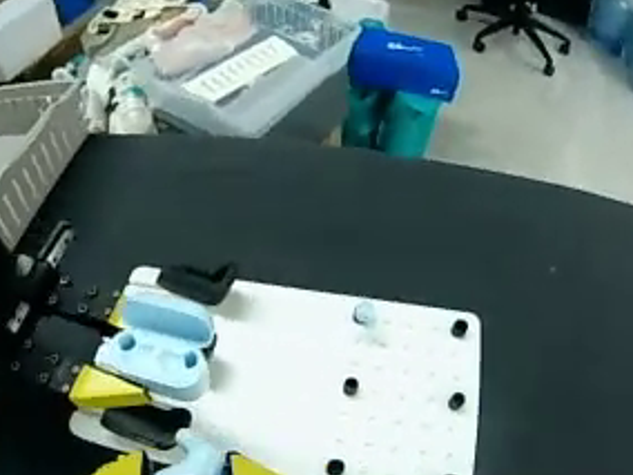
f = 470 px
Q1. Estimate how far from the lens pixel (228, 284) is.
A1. 34.9 centimeters.

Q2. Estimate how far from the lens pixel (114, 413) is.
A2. 27.9 centimeters.

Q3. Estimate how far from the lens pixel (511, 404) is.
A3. 32.7 centimeters.

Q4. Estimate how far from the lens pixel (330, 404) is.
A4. 32.0 centimeters.

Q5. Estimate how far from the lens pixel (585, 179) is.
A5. 163.1 centimeters.

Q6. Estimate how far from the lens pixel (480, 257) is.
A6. 41.6 centimeters.

